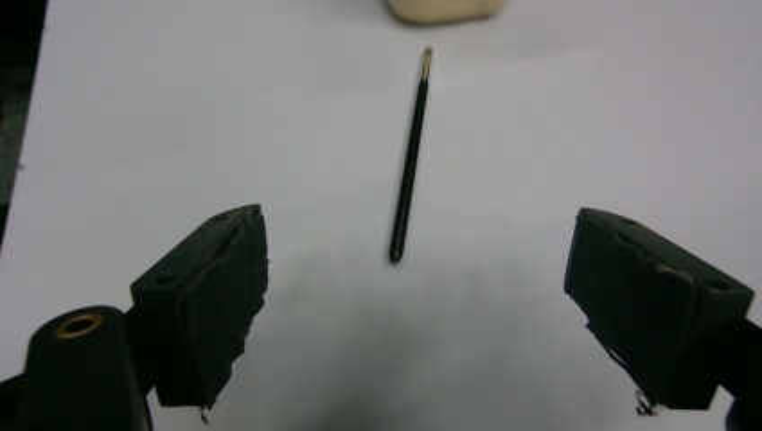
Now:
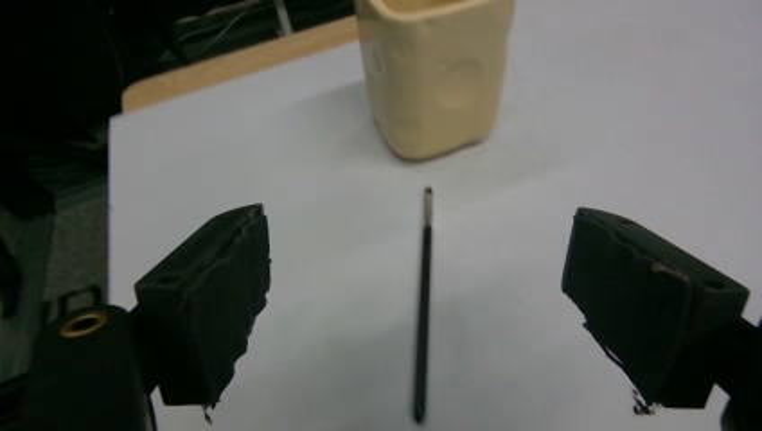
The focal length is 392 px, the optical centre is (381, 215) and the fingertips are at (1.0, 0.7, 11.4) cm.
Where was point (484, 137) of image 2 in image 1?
[494, 12]
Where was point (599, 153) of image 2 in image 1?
[618, 44]
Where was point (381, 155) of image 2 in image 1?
[379, 17]
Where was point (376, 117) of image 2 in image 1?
out of view
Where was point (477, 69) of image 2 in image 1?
out of view
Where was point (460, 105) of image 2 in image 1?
out of view
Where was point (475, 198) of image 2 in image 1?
[479, 65]
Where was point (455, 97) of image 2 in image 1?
out of view
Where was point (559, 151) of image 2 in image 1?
[575, 37]
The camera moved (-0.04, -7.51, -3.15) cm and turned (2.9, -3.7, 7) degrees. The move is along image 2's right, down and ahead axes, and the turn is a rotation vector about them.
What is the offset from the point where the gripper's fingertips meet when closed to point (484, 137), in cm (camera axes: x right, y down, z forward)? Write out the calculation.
Same point in image 1: (494, 12)
Lens distortion: small
Corrected for the turn = (494, 12) rotated by (-2.9, 3.7, -7) degrees = (494, 19)
Disparity in y = 19 - 137 = -118 px
Pixels from centre = 19 - 215 = -196 px
Depth = (focal length * move down - pixels from centre * move ahead) / disparity = (392 * (-7.51) - (-196) * (-3.15)) / (-118) = (-2943.92 - 617.4) / (-118) = -3561.32 / (-118) = 30.2 cm
Right of the camera = (x - centre x) * depth / focal length = (484 - 381) * 30.2 / 392 = 7.9 cm
Down from the camera = (y - centre y) * depth / focal length = (137 - 215) * 30.2 / 392 = -6.0 cm
Offset = (right, down, depth) - fingertips = (7.9, -6.0, 30.2) - (1.0, 0.7, 11.4) = (6.9, -6.7, 18.8) cm
Between the fingers? no
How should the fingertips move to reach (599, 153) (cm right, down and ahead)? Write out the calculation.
Same point in image 1: (618, 44)
Lens distortion: small
Corrected for the turn = (618, 44) rotated by (-2.9, 3.7, -7) degrees = (626, 31)
Disparity in y = 31 - 153 = -122 px
Pixels from centre = 31 - 215 = -184 px
Depth = (focal length * move down - pixels from centre * move ahead) / disparity = (392 * (-7.51) - (-184) * (-3.15)) / (-122) = (-2943.92 - 579.6) / (-122) = -3523.52 / (-122) = 28.9 cm
Right of the camera ≈ 16.2 cm
Down from the camera ≈ -4.7 cm
Offset = (right, down, depth) - fingertips = (16.2, -4.7, 28.9) - (1.0, 0.7, 11.4) = (15.2, -5.4, 17.5) cm
Between the fingers? no
